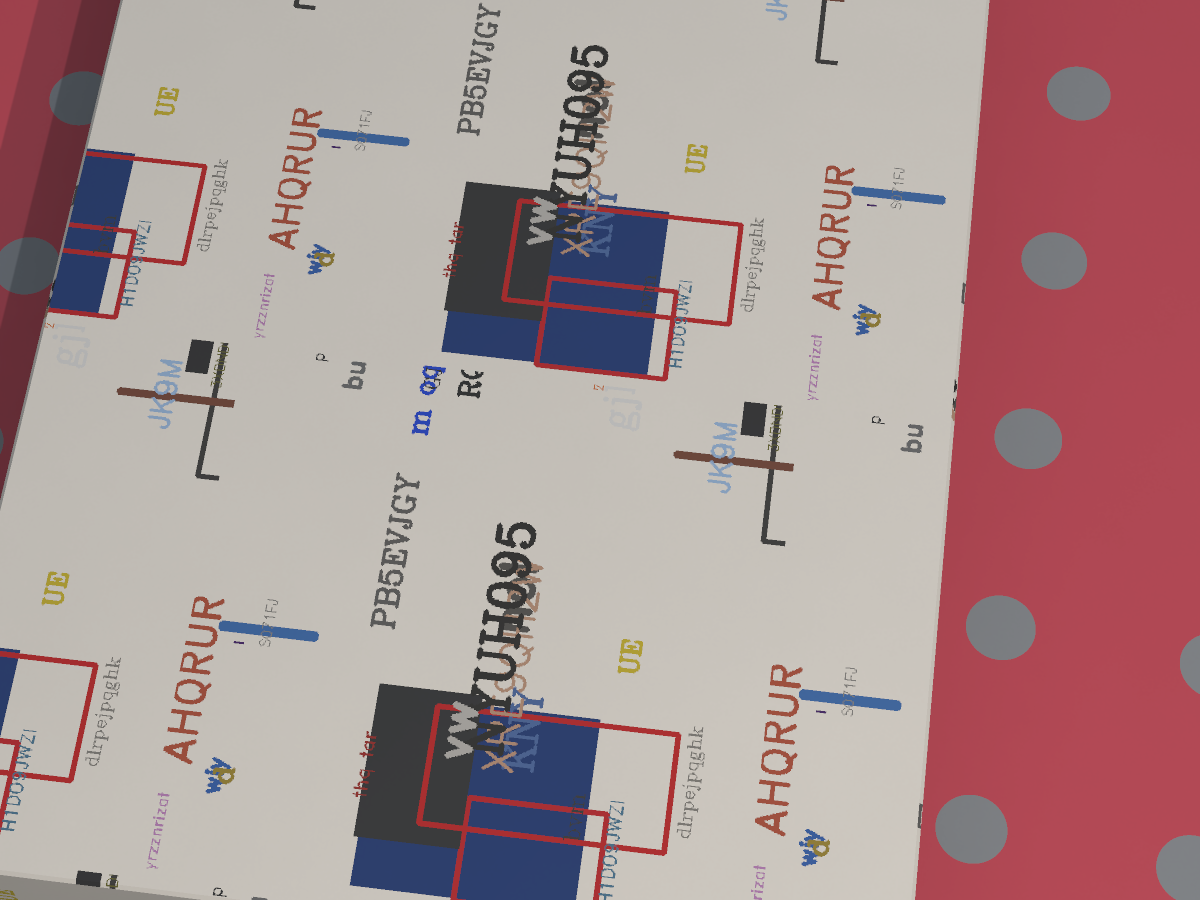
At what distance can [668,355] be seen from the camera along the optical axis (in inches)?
25.43

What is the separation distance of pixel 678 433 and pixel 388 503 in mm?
66

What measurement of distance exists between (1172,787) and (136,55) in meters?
0.30

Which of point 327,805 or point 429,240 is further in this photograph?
point 429,240

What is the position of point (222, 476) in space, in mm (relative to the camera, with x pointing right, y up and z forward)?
(-83, -6, 633)

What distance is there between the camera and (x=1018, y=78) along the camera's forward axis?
747 millimetres

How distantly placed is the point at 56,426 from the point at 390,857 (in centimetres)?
12.6

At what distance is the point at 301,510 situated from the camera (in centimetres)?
62.9

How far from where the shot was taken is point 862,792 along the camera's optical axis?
0.60 metres

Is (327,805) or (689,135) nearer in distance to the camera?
(327,805)

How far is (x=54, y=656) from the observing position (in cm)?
61.5

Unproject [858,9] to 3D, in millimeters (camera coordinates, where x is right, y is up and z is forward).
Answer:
(62, 105, 686)

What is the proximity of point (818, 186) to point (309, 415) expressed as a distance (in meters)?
0.13

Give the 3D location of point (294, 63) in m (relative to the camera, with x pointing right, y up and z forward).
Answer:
(-0.072, 0.091, 0.680)

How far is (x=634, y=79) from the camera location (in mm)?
678

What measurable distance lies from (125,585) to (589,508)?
102mm

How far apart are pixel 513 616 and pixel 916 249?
12.8 centimetres

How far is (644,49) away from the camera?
68.1 centimetres

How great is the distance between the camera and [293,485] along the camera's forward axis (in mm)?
632

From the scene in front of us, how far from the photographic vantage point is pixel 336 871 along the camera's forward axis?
59.4 cm

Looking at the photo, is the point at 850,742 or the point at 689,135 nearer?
the point at 850,742
